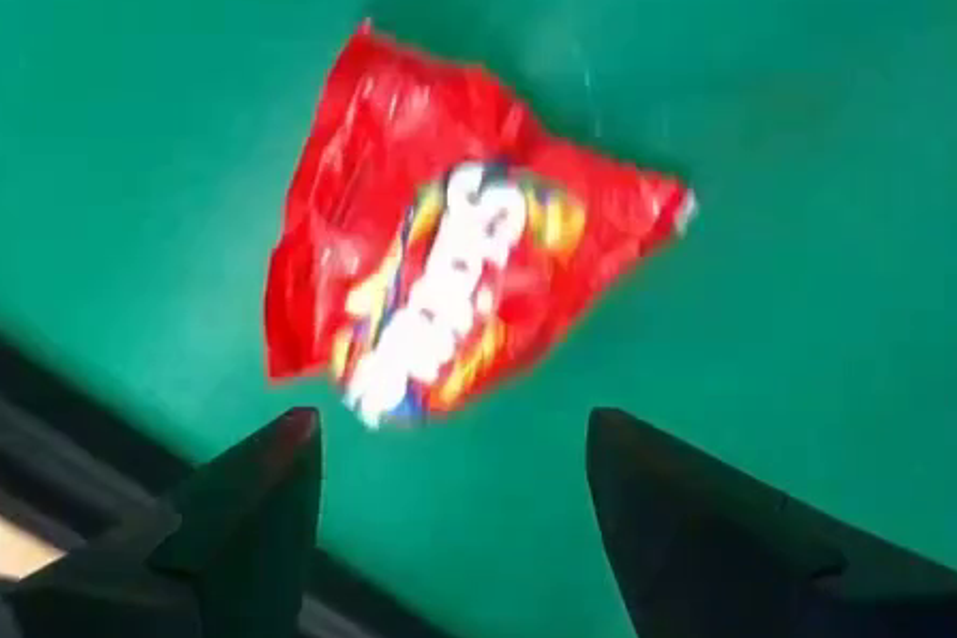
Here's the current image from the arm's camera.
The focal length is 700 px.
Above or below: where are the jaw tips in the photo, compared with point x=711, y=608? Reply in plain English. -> The jaw tips appear above point x=711, y=608 in the photo.
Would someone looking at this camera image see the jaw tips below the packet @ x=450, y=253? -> Yes.
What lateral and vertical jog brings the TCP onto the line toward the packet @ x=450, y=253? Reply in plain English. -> 0.1 centimetres left and 2.4 centimetres up, then it's aligned.
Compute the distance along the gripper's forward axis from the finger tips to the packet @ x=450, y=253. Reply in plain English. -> 2.6 centimetres in the pointing direction.
